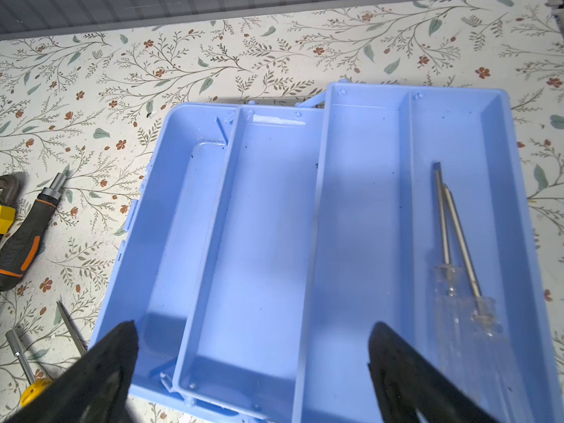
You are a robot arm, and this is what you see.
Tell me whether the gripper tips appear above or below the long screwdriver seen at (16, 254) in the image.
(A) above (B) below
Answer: (B) below
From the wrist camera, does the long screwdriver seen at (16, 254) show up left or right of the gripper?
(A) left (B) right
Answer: (A) left
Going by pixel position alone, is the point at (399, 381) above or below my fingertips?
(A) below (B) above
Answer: (A) below
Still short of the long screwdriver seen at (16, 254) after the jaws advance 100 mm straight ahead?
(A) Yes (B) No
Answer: (A) Yes
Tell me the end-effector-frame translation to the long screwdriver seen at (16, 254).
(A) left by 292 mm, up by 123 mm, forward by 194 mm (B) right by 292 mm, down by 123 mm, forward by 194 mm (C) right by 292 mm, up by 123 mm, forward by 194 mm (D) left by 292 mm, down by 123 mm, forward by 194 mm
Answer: (D) left by 292 mm, down by 123 mm, forward by 194 mm
